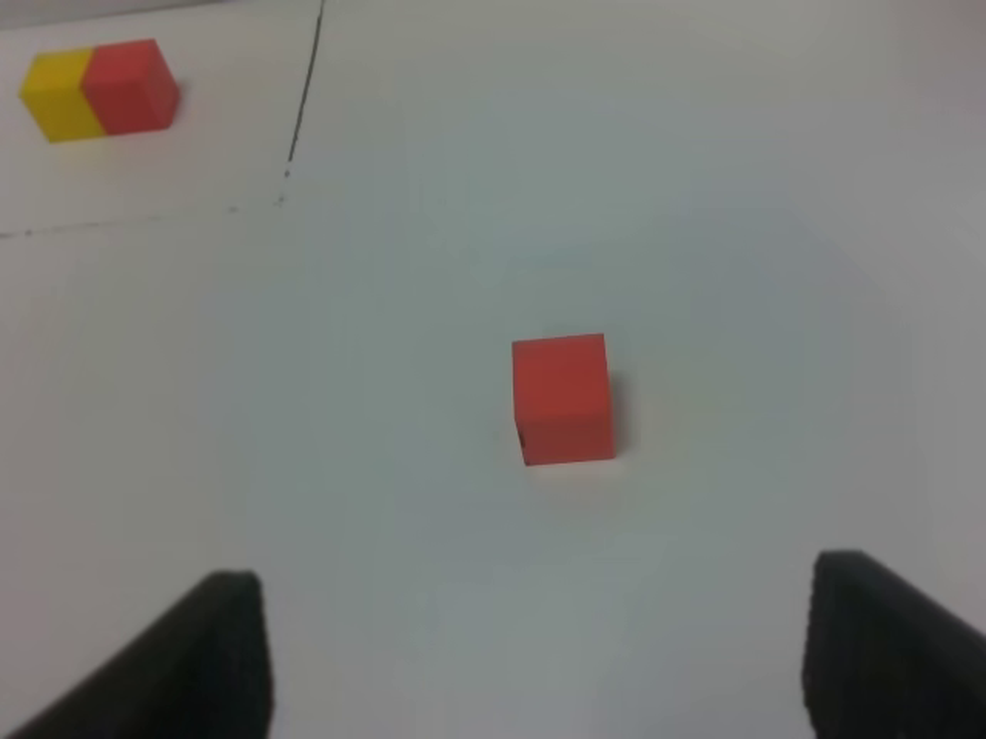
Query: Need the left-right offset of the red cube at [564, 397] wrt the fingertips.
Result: right 3.2cm
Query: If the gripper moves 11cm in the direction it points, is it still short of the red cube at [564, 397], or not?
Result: yes
